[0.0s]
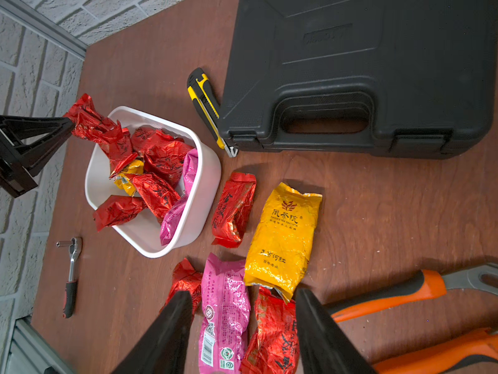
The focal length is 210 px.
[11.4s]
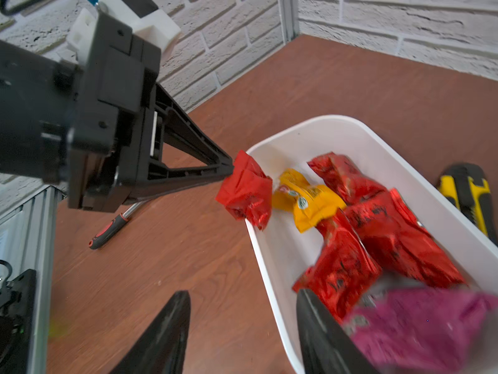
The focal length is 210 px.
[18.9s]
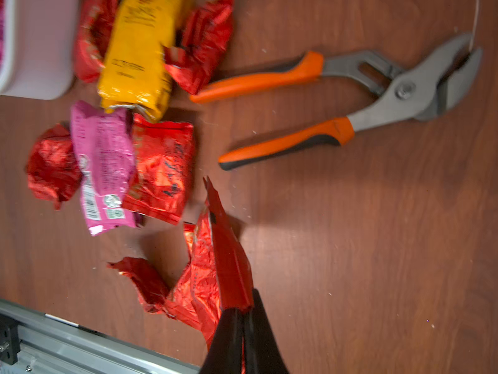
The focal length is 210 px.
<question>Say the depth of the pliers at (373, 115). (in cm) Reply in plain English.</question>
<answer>In camera coordinates, the pliers at (373, 115) have a depth of 15.1 cm.</answer>
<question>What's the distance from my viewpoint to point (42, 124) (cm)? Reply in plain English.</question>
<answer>Measured from the camera, point (42, 124) is 25.1 cm away.</answer>
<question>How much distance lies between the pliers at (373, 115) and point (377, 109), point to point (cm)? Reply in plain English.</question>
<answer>The real-world distance between the pliers at (373, 115) and point (377, 109) is approximately 0.4 cm.</answer>
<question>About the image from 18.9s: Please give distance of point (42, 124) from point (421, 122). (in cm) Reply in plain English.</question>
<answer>The 3D distance between point (42, 124) and point (421, 122) comes to 39.4 cm.</answer>
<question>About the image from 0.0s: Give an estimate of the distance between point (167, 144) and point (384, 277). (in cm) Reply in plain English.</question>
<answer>Measured in 3D, the distance from point (167, 144) to point (384, 277) is 30.4 cm.</answer>
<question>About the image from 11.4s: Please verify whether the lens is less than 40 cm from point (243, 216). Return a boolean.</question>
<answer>true</answer>
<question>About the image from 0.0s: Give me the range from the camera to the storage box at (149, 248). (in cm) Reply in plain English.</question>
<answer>Measured from the camera, the storage box at (149, 248) is 27.4 cm away.</answer>
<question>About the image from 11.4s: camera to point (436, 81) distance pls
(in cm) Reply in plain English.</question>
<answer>The depth of point (436, 81) is 33.1 cm.</answer>
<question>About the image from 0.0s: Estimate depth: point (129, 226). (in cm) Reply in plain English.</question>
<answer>Point (129, 226) is at a depth of 31.1 cm.</answer>
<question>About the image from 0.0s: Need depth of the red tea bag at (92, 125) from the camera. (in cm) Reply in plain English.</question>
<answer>Relative to the camera, the red tea bag at (92, 125) sits at a depth of 30.8 cm.</answer>
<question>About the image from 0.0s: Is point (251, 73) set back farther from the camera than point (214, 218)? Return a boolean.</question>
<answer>false</answer>
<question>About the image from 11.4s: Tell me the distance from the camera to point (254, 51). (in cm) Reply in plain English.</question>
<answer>From where the picture was taken, point (254, 51) is about 59.1 cm away.</answer>
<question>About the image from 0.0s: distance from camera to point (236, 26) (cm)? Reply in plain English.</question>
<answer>Judging by eye, point (236, 26) is 24.3 cm from the camera.</answer>
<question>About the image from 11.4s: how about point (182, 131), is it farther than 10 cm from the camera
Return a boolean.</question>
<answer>true</answer>
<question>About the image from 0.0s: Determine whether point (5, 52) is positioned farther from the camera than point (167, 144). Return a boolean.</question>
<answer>true</answer>
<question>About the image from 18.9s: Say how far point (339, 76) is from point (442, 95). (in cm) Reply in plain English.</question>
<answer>Straight-line distance, point (339, 76) to point (442, 95): 6.7 cm.</answer>
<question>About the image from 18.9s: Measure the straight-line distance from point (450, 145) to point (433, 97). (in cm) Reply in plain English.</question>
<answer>Measured point to point, point (450, 145) and point (433, 97) are 3.7 cm apart.</answer>
